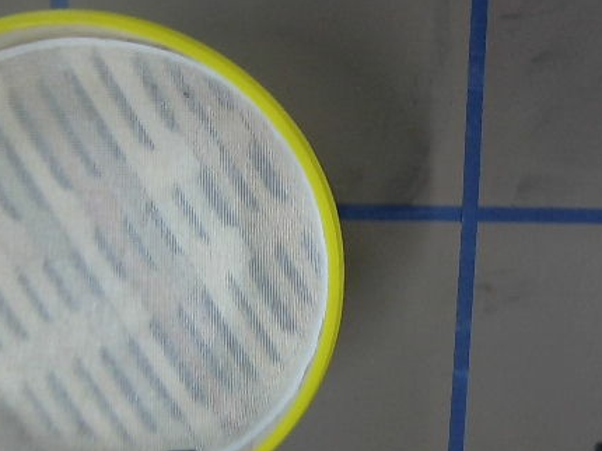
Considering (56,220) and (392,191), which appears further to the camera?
(392,191)

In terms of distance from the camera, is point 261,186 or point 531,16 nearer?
point 261,186

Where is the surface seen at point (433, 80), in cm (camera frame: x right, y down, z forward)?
(9.0, -9.9, 44.0)

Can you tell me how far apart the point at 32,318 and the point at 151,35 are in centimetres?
17.3

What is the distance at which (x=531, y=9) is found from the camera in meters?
0.431

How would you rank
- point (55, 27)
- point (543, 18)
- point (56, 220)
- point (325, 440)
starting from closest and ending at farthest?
point (55, 27), point (56, 220), point (543, 18), point (325, 440)

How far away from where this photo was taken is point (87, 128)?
371mm

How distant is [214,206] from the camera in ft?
1.226

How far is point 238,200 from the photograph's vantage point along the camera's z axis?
372 millimetres

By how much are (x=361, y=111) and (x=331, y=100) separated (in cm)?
2.2

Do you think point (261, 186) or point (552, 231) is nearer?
point (261, 186)

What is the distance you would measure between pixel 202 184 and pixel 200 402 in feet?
0.416

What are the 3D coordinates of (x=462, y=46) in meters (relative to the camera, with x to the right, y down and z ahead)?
(0.110, -0.121, 0.436)

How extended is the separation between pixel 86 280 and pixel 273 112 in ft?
0.485

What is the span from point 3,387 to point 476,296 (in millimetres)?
307

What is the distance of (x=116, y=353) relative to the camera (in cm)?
38.3

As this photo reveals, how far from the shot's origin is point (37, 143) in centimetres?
37.1

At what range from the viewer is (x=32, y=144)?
0.371m

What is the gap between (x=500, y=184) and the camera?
1.467ft

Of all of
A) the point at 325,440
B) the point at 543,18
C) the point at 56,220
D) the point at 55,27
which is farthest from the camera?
the point at 325,440

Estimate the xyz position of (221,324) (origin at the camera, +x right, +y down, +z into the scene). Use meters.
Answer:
(-0.045, 0.057, 0.380)

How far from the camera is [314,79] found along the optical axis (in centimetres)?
44.2

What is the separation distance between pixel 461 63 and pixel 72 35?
245mm
